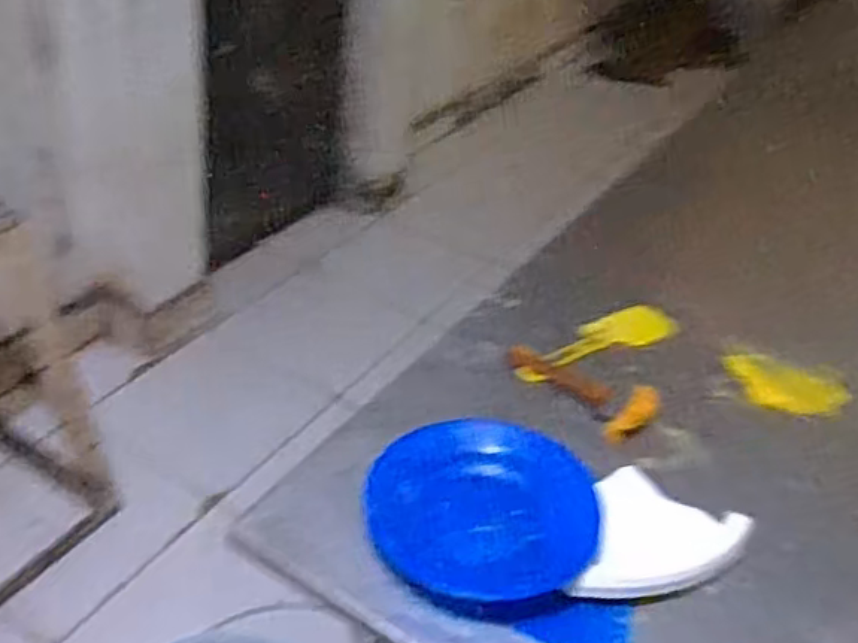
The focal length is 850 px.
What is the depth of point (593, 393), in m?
0.74
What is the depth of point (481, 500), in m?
0.60
